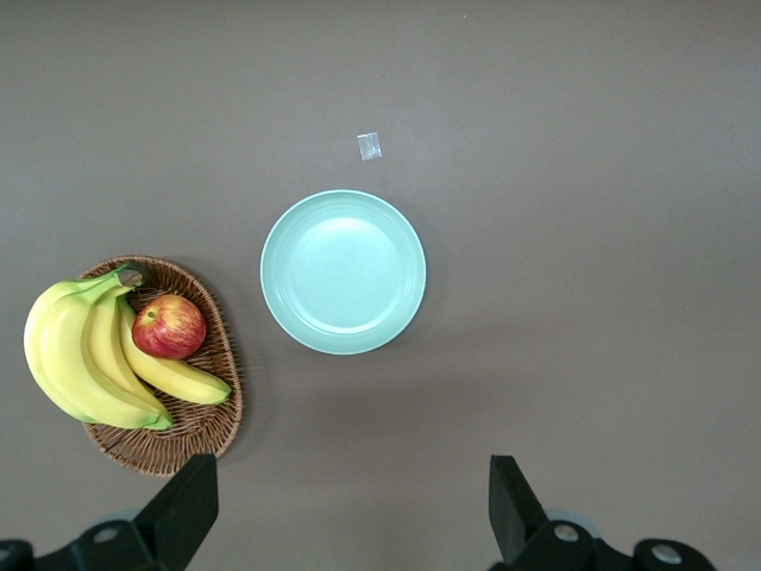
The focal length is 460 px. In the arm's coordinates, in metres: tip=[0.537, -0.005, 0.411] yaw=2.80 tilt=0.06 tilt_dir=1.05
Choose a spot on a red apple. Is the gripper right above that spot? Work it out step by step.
Red apple: at (170, 326)
Where the gripper would land: (379, 291)
Gap right in the image ~ -0.231 m
Gap up in the image ~ -0.024 m
Image right, in the arm's axes = (cos(yaw), sin(yaw)) = (cos(2.80), sin(2.80)) = (-0.942, 0.335)
Image up, in the arm's axes = (-sin(yaw), cos(yaw)) = (-0.335, -0.942)
Move = gap right * image right + gap up * image up = -0.231 * (-0.942, 0.335) + (-0.024) * (-0.335, -0.942) = (0.226, -0.055) m
New position = tip + move = (0.537, -0.005) + (0.226, -0.055) = (0.763, -0.060) m
Distance to move = sqrt(0.226**2 + (-0.055)**2) = 0.233 m
Lined up (within 0.02 m)? 0.233 >= 0.02, so no
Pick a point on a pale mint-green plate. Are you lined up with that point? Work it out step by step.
Pale mint-green plate: at (341, 255)
Where the gripper would land: (379, 291)
Gap right in the image ~ -0.046 m
Gap up in the image ~ 0.045 m
Image right, in the arm's axes = (cos(yaw), sin(yaw)) = (cos(2.80), sin(2.80)) = (-0.942, 0.335)
Image up, in the arm's axes = (-sin(yaw), cos(yaw)) = (-0.335, -0.942)
Move = gap right * image right + gap up * image up = -0.046 * (-0.942, 0.335) + 0.045 * (-0.335, -0.942) = (0.028, -0.058) m
New position = tip + move = (0.537, -0.005) + (0.028, -0.058) = (0.565, -0.063) m
Distance to move = sqrt(0.028**2 + (-0.058)**2) = 0.064 m
Lined up (within 0.02 m)? 0.064 >= 0.02, so no
